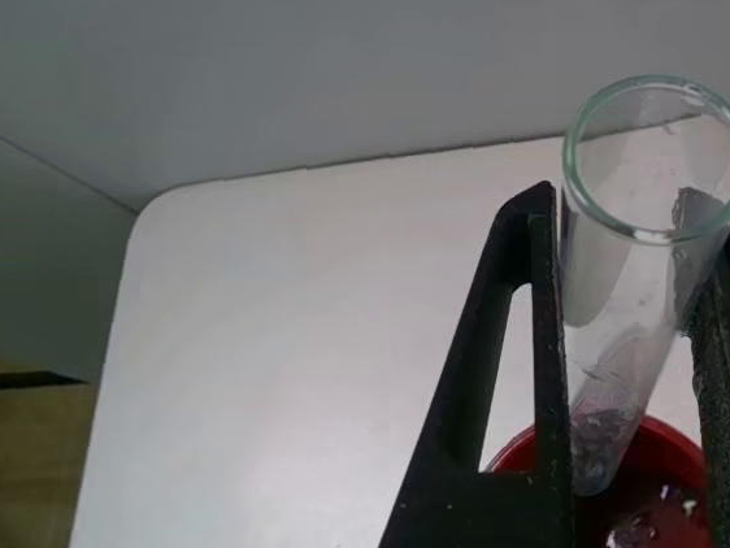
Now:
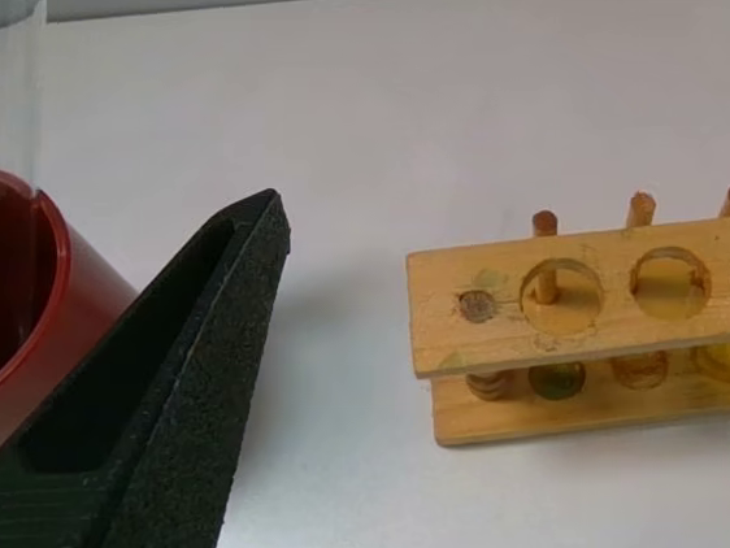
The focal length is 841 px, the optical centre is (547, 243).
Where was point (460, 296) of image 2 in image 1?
out of view
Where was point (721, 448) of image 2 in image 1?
out of view
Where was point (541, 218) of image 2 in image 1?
out of view
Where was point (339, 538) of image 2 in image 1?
out of view
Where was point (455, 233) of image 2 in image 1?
out of view
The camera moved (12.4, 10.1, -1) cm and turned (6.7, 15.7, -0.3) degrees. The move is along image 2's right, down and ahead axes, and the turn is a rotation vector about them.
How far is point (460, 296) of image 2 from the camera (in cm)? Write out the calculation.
Same point in image 1: out of view, so can't triangulate
Depth ~ 23.1 cm
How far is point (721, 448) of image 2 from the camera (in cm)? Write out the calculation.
Same point in image 1: out of view, so can't triangulate
Depth ~ 30.0 cm
